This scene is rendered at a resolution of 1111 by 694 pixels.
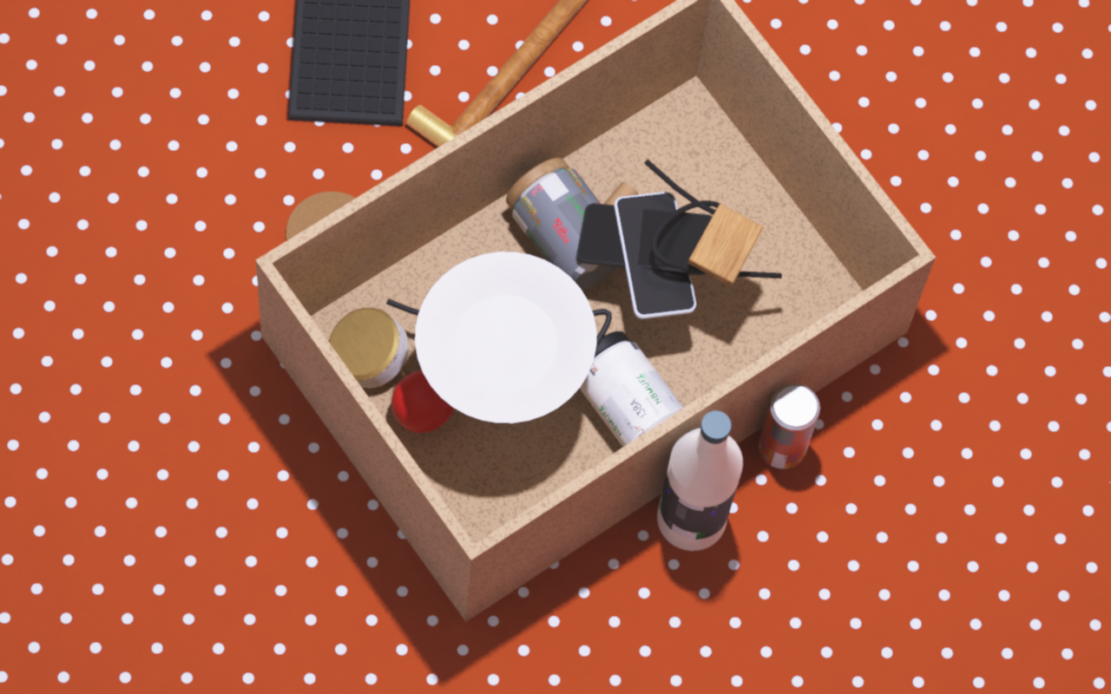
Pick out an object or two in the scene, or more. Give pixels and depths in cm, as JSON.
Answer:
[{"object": "block", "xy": [726, 245], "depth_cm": 392.3}, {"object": "jar", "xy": [627, 389], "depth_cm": 394.8}]

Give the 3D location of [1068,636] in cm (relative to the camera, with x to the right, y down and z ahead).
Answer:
(55.7, 31.5, 395.6)

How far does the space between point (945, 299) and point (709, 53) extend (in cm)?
38.4

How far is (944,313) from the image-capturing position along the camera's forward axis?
4085mm

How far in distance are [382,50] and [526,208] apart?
279mm

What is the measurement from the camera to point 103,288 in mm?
4048

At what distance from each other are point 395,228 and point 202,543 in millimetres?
402

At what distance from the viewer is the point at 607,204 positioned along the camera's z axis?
408.5 centimetres

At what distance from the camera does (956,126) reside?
4.169 m

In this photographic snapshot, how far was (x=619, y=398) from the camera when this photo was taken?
3949mm

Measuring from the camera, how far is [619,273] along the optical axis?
4.081m

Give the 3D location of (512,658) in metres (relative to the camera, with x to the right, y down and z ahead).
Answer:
(-0.046, 0.336, 3.917)

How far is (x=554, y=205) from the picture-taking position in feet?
13.166

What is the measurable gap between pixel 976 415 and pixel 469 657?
630 mm

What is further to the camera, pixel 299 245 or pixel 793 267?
pixel 793 267

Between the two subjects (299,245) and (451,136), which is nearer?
(299,245)

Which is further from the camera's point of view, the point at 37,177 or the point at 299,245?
the point at 37,177

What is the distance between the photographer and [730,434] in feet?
12.995
